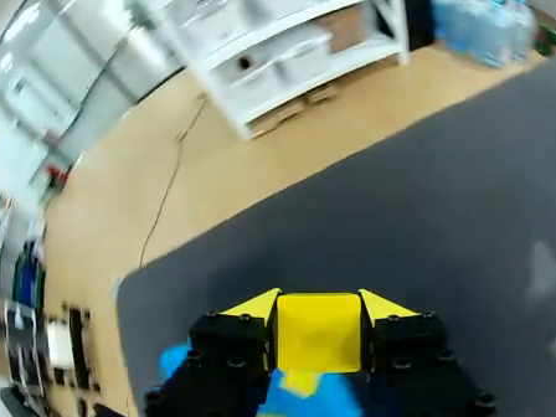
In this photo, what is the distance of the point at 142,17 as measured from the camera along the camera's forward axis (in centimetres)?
206.6

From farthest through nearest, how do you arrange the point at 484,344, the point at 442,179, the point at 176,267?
the point at 176,267 > the point at 442,179 > the point at 484,344

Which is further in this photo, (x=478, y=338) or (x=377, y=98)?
(x=377, y=98)

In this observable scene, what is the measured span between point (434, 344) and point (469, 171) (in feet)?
0.89

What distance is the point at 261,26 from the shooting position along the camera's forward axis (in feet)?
3.35

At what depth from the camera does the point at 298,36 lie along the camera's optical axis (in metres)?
1.17

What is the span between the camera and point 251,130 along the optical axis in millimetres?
1497

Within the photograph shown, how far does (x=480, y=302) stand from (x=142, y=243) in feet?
5.62

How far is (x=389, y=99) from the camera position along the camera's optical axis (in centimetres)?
126.1

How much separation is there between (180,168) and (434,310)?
1696 mm

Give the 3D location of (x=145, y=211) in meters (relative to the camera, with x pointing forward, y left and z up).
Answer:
(1.625, 0.907, -0.031)

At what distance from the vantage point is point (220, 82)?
4.033ft

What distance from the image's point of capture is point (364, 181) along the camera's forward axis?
30.2 centimetres

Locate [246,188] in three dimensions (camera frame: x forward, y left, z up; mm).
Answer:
(1363, 167, 106)

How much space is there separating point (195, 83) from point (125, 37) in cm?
125.0

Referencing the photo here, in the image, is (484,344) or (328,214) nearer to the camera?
(484,344)

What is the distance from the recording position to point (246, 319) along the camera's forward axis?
0.289ft
